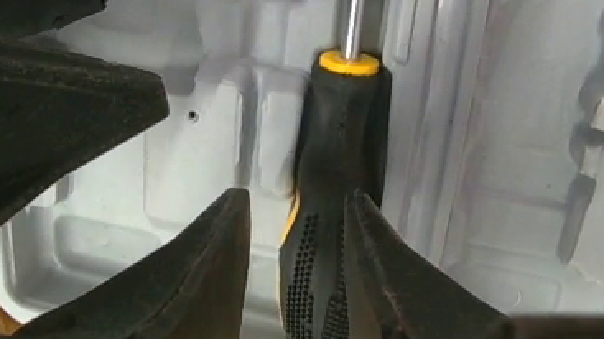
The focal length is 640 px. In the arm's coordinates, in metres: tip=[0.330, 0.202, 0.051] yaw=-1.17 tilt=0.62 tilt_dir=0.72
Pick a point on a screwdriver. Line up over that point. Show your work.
Screwdriver: at (339, 152)
Going straight down, the gripper lands at: (304, 192)
Error right in the image ≈ 0.009 m
Error up in the image ≈ 0.011 m
Image right, in the arm's axes = (cos(yaw), sin(yaw)) = (cos(-1.17), sin(-1.17)) = (0.390, -0.921)
Image up, in the arm's axes = (-sin(yaw), cos(yaw)) = (0.921, 0.390)
Move = error right * image right + error up * image up = 0.009 * (0.390, -0.921) + 0.011 * (0.921, 0.390) = (0.014, -0.004) m
Goal = tip + move = (0.330, 0.202) + (0.014, -0.004) = (0.344, 0.198) m
Distance to move = sqrt(0.014^2 + (-0.004)^2) = 0.015 m
Lined up before the move (within 0.02 m)? 0.015 < 0.02, so yes
